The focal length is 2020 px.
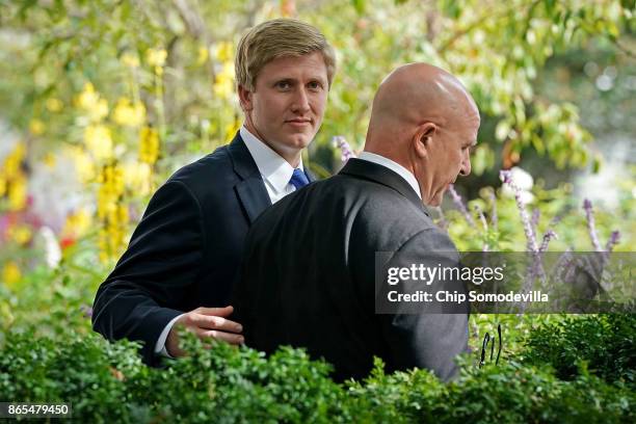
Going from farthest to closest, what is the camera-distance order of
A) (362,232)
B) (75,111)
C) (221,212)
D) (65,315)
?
1. (75,111)
2. (65,315)
3. (221,212)
4. (362,232)

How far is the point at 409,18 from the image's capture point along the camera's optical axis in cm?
1720

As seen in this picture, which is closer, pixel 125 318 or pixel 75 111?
pixel 125 318

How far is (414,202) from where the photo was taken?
5.22m

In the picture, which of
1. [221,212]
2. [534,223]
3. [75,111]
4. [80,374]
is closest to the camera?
[80,374]

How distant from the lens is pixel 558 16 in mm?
10570

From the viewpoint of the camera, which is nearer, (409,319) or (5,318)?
(409,319)

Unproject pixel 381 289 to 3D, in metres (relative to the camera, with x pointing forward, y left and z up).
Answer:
(4.77, -0.15, -0.18)

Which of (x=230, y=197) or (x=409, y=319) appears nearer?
(x=409, y=319)

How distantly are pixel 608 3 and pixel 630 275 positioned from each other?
6119 mm

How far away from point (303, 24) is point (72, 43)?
6515 millimetres

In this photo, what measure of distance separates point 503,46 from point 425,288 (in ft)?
34.1

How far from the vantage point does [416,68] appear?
5.38 metres

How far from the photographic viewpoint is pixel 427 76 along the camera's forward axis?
17.5 ft

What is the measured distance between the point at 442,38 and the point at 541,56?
2572 millimetres

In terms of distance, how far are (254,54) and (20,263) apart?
17191 millimetres

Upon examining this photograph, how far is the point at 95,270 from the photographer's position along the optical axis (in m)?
12.2

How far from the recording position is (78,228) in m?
17.9

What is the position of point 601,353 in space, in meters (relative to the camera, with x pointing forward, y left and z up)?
(5.39, -0.76, -0.38)

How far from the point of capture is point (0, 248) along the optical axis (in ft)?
81.8

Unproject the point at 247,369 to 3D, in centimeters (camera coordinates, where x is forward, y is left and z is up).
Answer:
(425, 15, -33)

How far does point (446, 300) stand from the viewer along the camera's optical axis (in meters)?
4.82

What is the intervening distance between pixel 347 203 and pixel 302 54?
136 centimetres
